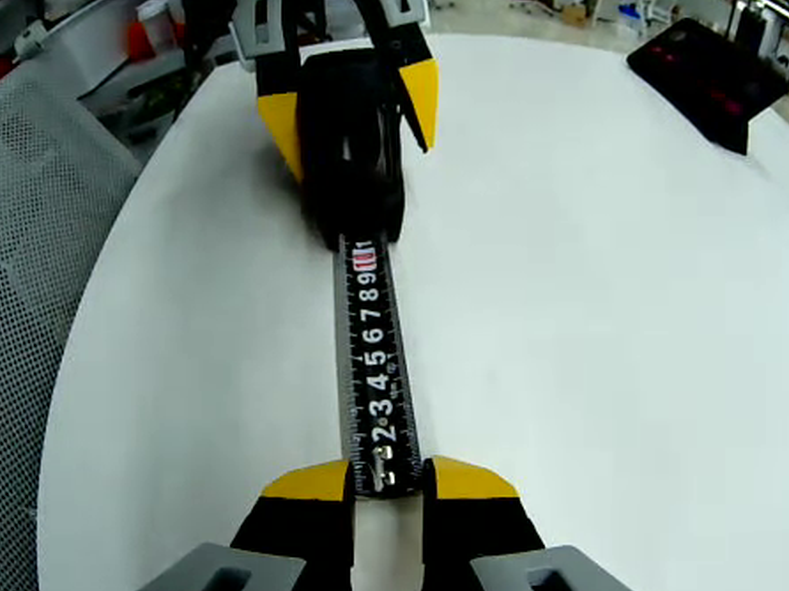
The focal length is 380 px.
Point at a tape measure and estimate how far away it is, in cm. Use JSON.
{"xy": [379, 427], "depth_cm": 12.2}
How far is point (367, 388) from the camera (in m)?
0.13
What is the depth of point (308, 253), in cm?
18.7
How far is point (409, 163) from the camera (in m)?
0.23
